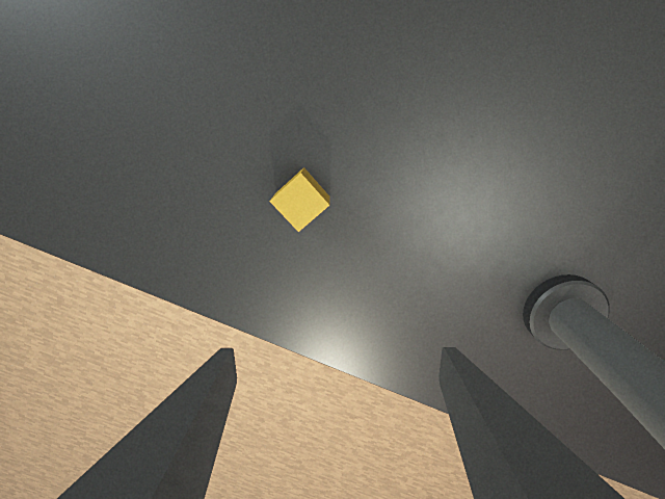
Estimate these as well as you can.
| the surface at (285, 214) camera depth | 15.0 inches |
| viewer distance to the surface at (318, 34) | 14.4 inches |
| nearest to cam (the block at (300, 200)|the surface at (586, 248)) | The block at (300, 200) |
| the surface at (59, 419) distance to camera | 65.4 inches |
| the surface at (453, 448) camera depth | 67.0 inches |
